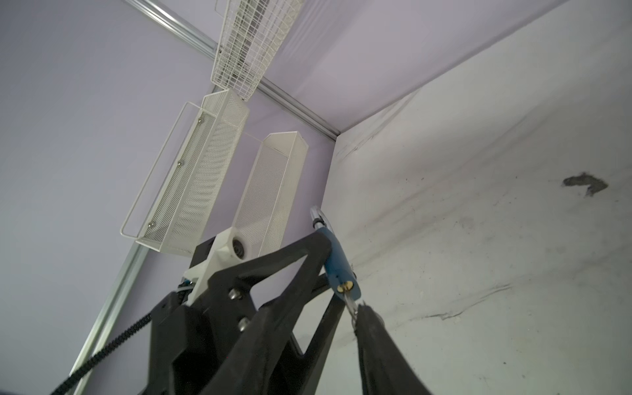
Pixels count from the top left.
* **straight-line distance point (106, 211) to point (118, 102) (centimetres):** 22.6
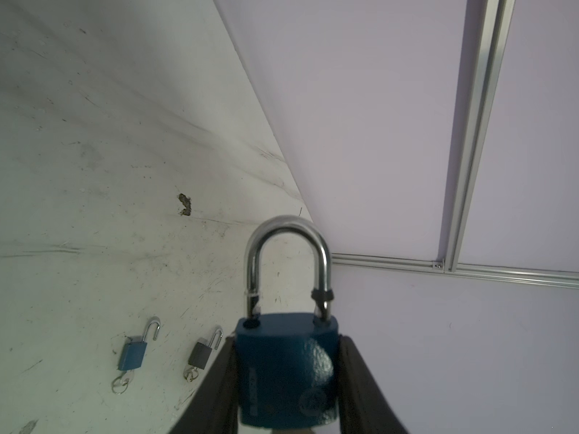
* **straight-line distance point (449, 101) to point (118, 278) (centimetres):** 55.3
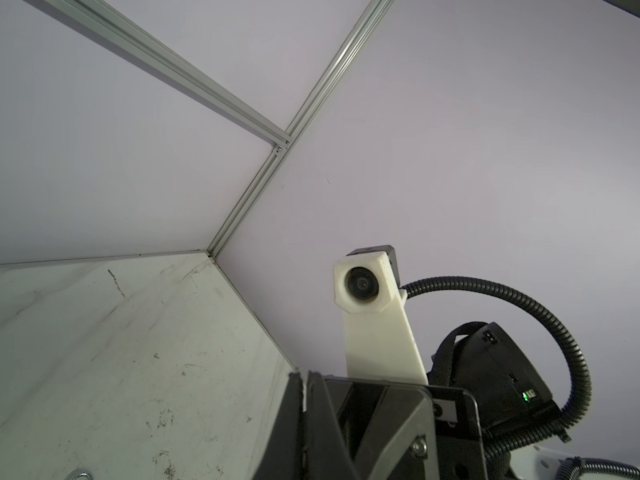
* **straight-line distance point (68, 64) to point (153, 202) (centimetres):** 27.6
